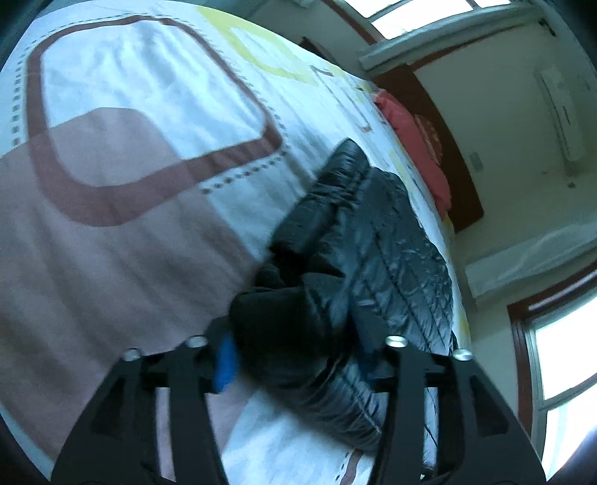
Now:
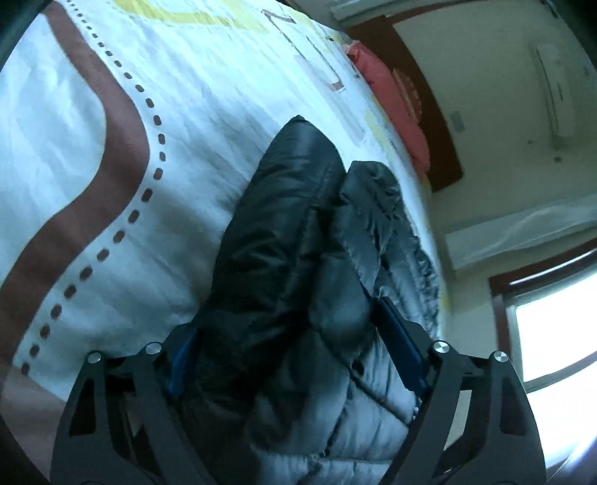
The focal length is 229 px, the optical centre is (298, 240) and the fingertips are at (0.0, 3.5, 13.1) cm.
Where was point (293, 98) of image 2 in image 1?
[340, 133]
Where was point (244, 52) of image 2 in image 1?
[309, 99]
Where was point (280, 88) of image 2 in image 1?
[332, 125]
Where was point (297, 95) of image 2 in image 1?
[339, 131]
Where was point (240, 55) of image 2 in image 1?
[307, 102]
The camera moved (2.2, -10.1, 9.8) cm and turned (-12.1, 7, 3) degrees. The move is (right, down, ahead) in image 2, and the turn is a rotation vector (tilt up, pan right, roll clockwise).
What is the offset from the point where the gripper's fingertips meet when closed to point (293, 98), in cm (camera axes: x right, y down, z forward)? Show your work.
Same point in image 1: (340, 133)
Lens distortion: too large to triangulate
Depth by eye: about 21.0 cm
Right of the camera: about -0.5 cm
Down from the camera: about -15.2 cm
From the fingertips = (right, down, depth) - fingertips = (-0.5, -15.2, 21.0) - (0.0, 3.5, 13.1) = (-0.5, -18.7, 7.9) cm
If I closed now, would that point be between the fingertips? no
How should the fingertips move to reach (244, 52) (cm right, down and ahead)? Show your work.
Same point in image 1: (309, 99)
Lens distortion: too large to triangulate
Depth by eye: about 15.9 cm
Right of the camera: about -5.2 cm
Down from the camera: about -18.0 cm
From the fingertips = (right, down, depth) - fingertips = (-5.2, -18.0, 15.9) - (0.0, 3.5, 13.1) = (-5.2, -21.5, 2.8) cm
If I closed now, would that point be between the fingertips? no
